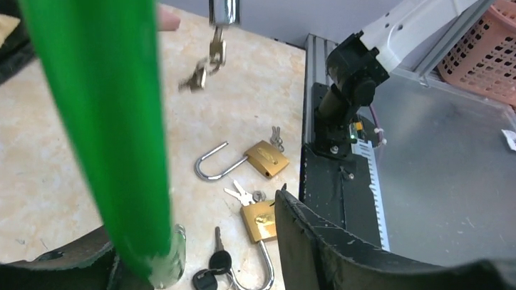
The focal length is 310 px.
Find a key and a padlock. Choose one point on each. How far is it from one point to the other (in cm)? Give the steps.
Key: at (219, 261), depth ~ 35.5 cm
Padlock: at (268, 159), depth ~ 46.3 cm
Difference in the image plane ~ 13.8 cm
Depth difference = 46.3 - 35.5 = 10.8 cm
Straight-line distance = sqrt(difference in the image plane**2 + depth difference**2) = sqrt(13.8**2 + 10.8**2) = 17.5 cm
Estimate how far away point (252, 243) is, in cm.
38.7
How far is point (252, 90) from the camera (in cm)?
58.3
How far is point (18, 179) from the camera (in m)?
0.371
